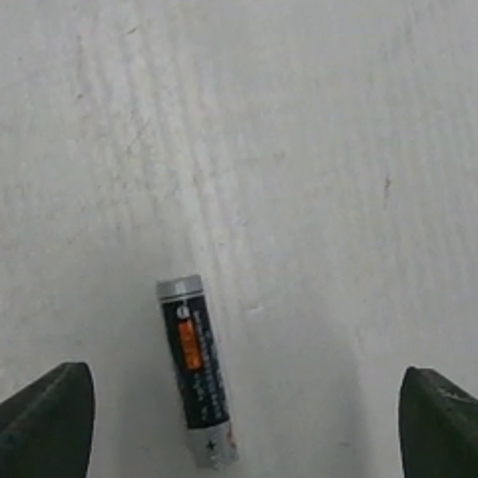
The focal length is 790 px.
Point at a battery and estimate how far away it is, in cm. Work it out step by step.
Location: (180, 297)
Opposite edges: (178, 279), (217, 467)
Apparent span = sqrt((217 - 178)^2 + (467 - 279)^2) = 192 px
Real span ≈ 4.3 cm
Depth = focal length * real span / apparent span = 790 * 4.3 / 192 = 17.7 cm
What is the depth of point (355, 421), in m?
0.185
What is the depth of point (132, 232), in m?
0.176
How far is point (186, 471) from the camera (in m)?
0.178
